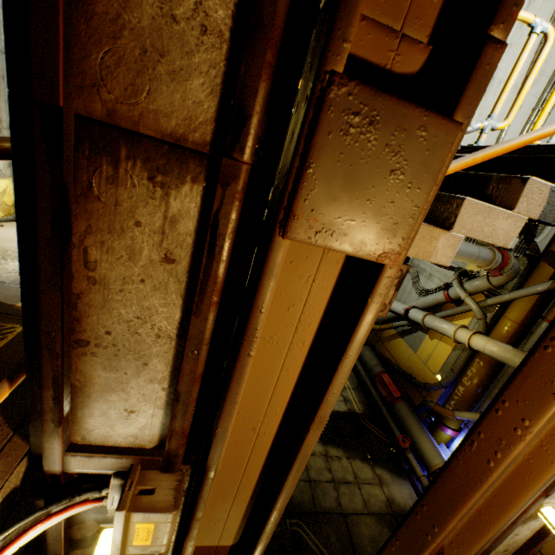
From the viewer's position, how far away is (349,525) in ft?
22.7

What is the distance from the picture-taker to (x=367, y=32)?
2.83 feet

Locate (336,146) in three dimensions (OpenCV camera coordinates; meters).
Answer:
(0.17, -0.38, 0.81)

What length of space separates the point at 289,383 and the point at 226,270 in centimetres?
75

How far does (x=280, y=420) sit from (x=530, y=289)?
944cm

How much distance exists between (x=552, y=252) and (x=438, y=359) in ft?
16.8

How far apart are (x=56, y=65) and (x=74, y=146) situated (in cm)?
19

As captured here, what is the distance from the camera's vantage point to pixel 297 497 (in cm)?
719

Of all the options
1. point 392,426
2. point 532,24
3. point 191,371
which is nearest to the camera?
point 191,371

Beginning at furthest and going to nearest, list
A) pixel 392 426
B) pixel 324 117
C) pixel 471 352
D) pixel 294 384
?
pixel 392 426
pixel 471 352
pixel 294 384
pixel 324 117

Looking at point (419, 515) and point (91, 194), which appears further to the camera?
point (419, 515)

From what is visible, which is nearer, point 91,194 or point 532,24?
point 91,194

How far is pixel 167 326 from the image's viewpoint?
109 cm

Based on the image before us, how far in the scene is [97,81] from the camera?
0.76 meters

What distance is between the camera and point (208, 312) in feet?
3.34

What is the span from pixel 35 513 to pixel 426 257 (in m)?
2.49

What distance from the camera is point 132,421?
1262 millimetres

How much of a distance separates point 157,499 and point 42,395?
26.3 inches

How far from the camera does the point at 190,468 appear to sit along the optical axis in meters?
1.46

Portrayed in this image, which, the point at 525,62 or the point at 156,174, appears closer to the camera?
the point at 156,174

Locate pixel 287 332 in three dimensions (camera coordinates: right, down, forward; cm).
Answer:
(5, 25, 128)

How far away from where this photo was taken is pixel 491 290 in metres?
9.26

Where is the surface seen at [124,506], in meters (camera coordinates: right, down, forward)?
(-0.63, 0.95, 1.15)
